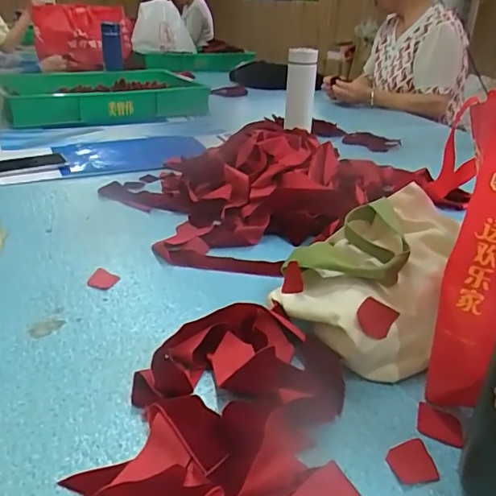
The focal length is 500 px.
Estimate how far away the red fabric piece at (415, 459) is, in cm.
38.0
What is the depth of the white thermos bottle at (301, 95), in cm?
114.0
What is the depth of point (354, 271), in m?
0.483
